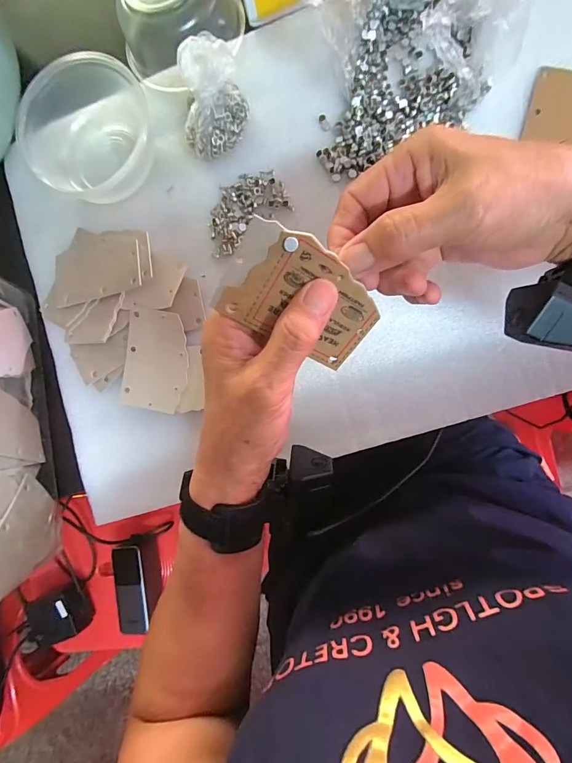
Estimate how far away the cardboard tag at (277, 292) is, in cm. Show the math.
Endpoints: (241, 263), (376, 324)
True size ≈ 7.8 cm
Size in the image = sqrt((376 - 241)^2 + (324 - 263)^2) = 148 px
Focal length ≈ 380 px
Depth = focal length * true size / size in the image = 380 * 7.8 / 148 = 20.0 cm
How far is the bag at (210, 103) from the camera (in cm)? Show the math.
Endpoints: (207, 31), (220, 156)
True size ≈ 10.2 cm
Size in the image = sqrt((220 - 207)^2 + (156 - 31)^2) = 126 px
Depth = focal length * true size / size in the image = 380 * 10.2 / 126 = 30.8 cm
